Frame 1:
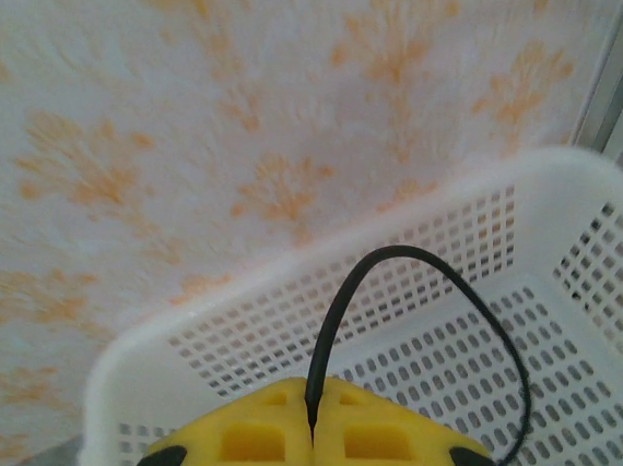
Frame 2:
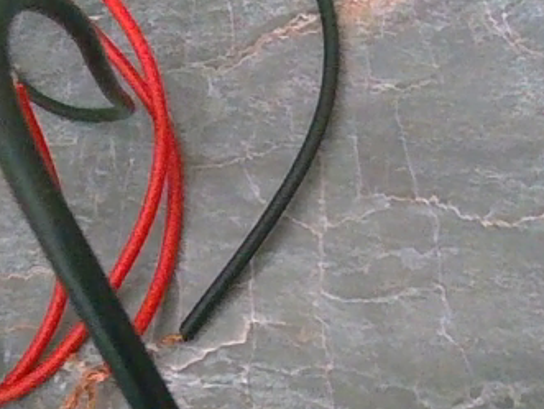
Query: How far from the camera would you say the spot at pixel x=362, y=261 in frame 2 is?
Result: about 0.122 m
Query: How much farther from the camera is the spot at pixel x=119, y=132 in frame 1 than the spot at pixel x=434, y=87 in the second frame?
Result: 0.046 m
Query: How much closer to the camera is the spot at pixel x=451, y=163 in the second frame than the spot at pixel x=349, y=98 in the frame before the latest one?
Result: 0.078 m
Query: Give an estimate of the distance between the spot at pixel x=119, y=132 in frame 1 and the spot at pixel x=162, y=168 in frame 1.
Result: about 0.025 m
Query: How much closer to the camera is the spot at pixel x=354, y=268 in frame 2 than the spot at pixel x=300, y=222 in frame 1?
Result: 0.133 m
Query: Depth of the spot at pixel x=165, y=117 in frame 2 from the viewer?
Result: about 0.140 m
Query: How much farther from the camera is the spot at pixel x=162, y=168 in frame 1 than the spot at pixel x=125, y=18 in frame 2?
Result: 0.050 m
